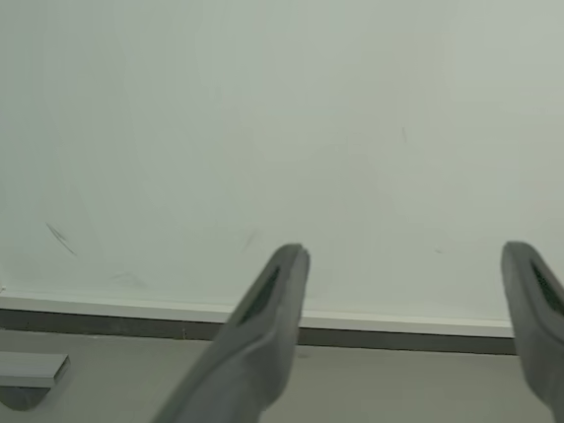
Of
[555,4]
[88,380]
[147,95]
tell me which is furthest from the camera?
[88,380]

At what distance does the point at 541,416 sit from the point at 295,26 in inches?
24.08

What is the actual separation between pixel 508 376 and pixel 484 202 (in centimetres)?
28.4

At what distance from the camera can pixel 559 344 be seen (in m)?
0.070

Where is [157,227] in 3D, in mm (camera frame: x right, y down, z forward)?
(-160, 20, 687)

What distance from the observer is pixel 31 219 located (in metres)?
0.699

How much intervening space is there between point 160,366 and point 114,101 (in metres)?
0.365

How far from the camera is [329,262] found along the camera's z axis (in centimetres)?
69.0

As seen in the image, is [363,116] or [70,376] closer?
[363,116]

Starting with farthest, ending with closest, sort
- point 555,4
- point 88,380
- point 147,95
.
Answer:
point 88,380
point 147,95
point 555,4

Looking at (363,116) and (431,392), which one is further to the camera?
(431,392)

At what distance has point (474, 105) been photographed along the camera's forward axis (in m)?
0.552

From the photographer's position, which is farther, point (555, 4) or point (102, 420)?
point (102, 420)

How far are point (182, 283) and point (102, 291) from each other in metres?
0.113

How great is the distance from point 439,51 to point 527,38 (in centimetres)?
10.4

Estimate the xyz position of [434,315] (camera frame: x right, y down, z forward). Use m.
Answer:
(0.229, 0.160, 0.722)

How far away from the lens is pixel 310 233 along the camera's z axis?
2.189 feet

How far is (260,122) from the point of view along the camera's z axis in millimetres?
597

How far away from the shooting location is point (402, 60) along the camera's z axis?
538mm

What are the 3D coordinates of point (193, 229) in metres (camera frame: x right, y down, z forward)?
(-0.114, 0.023, 0.683)

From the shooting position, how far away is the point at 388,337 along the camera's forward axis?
74.4 centimetres

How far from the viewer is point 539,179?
0.590 m

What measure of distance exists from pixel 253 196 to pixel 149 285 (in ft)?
0.688
